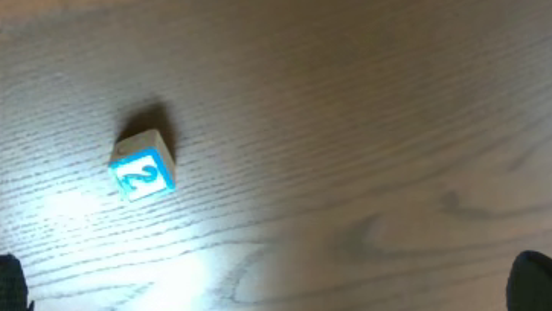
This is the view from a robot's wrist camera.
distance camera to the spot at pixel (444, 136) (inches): 13.3
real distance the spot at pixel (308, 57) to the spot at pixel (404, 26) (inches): 2.5
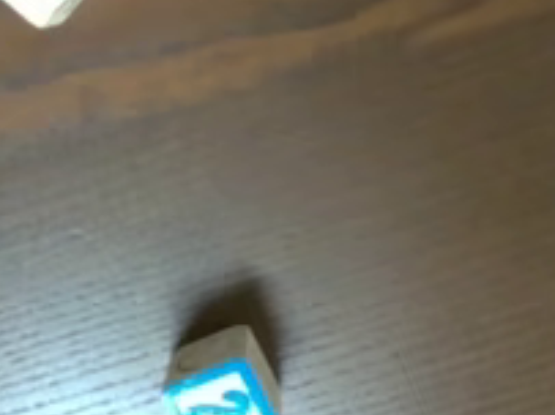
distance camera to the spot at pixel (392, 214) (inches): 11.8
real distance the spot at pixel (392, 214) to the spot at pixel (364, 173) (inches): 0.7
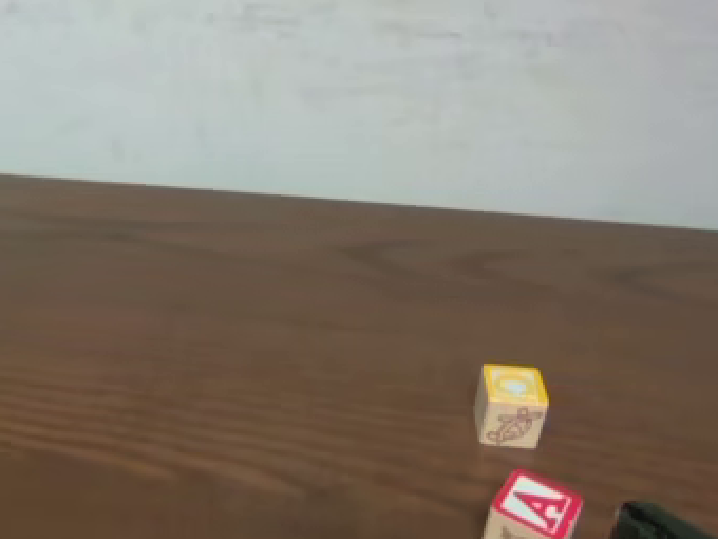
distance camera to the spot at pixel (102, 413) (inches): 14.0
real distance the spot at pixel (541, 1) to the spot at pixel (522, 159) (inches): 5.1
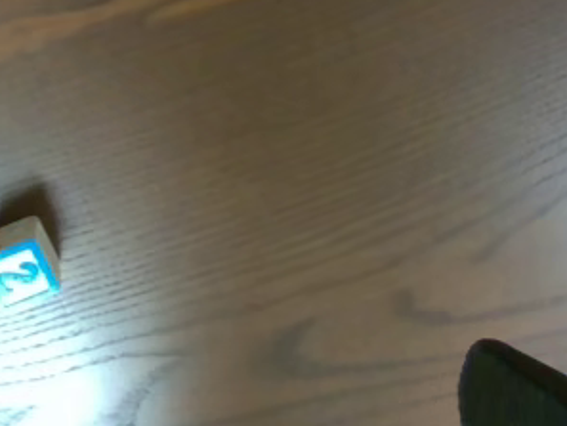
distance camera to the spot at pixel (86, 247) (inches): 12.0
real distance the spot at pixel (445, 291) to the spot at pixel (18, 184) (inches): 9.7
